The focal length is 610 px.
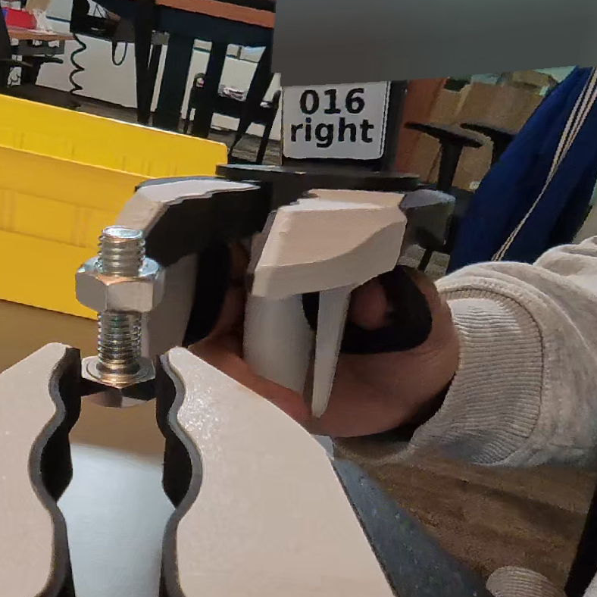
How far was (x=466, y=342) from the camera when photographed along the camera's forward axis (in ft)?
1.059

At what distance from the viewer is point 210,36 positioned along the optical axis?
1.721 metres

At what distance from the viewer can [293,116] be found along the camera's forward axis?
0.880 feet

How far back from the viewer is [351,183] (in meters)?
0.223

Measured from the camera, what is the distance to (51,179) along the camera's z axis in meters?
0.346

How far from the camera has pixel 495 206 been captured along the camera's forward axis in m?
2.224
